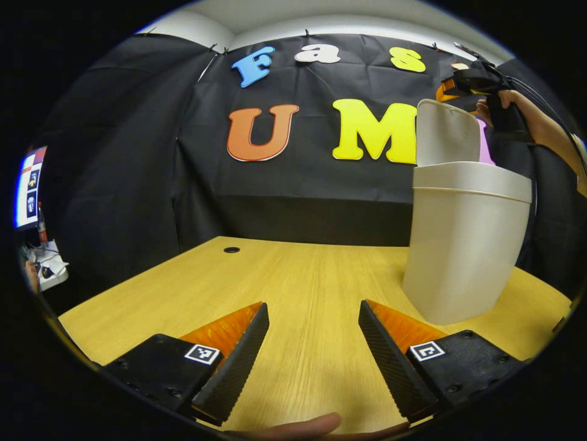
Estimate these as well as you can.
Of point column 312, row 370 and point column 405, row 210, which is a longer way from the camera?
Point column 405, row 210.
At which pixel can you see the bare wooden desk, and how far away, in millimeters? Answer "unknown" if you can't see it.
column 304, row 275, 424 mm
